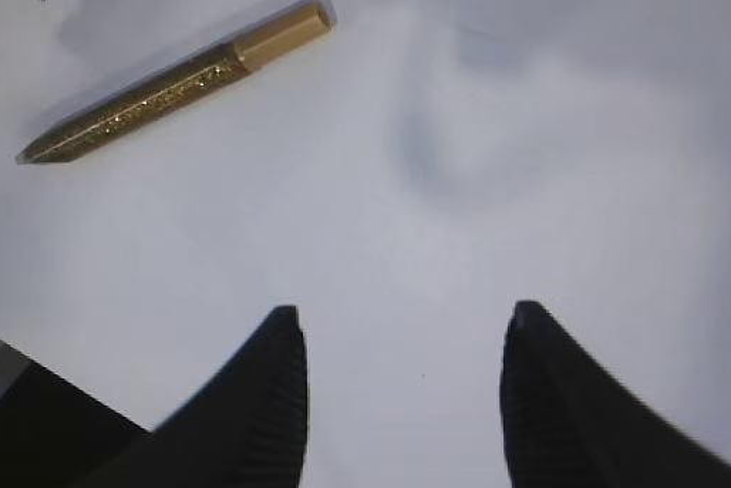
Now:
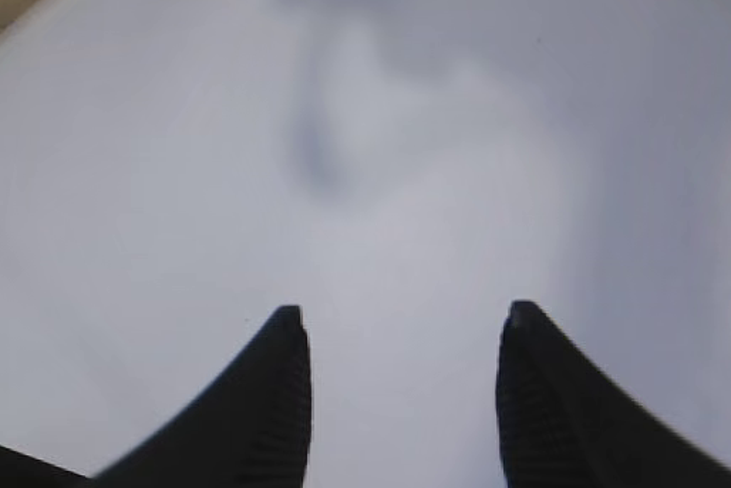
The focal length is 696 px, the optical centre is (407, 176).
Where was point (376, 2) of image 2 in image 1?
[619, 101]
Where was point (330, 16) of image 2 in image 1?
[570, 107]
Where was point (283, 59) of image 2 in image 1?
[514, 139]
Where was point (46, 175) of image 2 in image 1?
[265, 206]
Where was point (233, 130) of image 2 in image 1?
[451, 197]
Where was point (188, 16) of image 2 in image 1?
[431, 84]
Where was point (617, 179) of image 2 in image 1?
out of view
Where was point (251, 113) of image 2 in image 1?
[471, 184]
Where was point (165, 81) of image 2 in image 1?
[396, 141]
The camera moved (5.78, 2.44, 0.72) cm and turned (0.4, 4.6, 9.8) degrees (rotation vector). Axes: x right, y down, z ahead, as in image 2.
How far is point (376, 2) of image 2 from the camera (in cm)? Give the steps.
Same point in image 1: (619, 101)
Lens distortion: small
With the camera's turn undone = (619, 101) rotated by (-0.4, -4.6, -9.8) degrees = (544, 78)
Disparity in x = 544 − 376 = 168 px
Pixels from centre = 544 − 407 = 137 px
Depth = (focal length × move right − pixels from centre × move ahead) / disparity = (696 × 5.78 − 137 × 0.72) / 168 = (4022.88 − 98.64) / 168 = 3924.24 / 168 = 23.4 cm
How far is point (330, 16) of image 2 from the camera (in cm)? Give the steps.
Same point in image 1: (570, 107)
Lens distortion: small
With the camera's turn undone = (570, 107) rotated by (-0.4, -4.6, -9.8) degrees = (499, 91)
Disparity in x = 499 − 330 = 169 px
Pixels from centre = 499 − 407 = 92 px
Depth = (focal length × move right − pixels from centre × move ahead) / disparity = (696 × 5.78 − 92 × 0.72) / 169 = (4022.88 − 66.24) / 169 = 3956.64 / 169 = 23.4 cm
